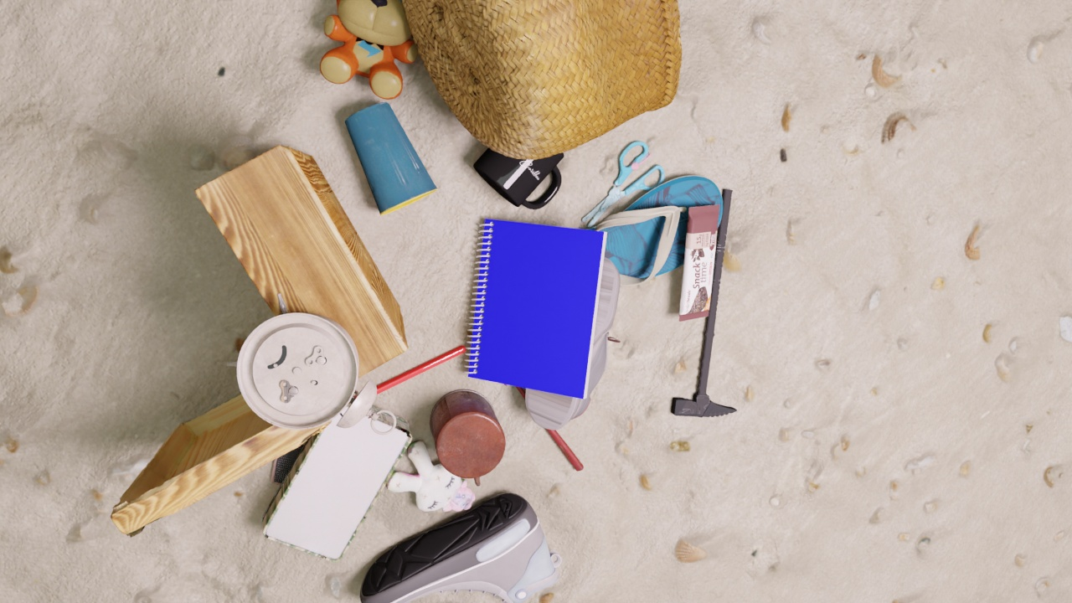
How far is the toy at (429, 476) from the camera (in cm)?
103.6
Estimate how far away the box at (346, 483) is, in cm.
99.5
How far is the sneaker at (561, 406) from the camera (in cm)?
101.9
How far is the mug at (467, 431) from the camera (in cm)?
100.1
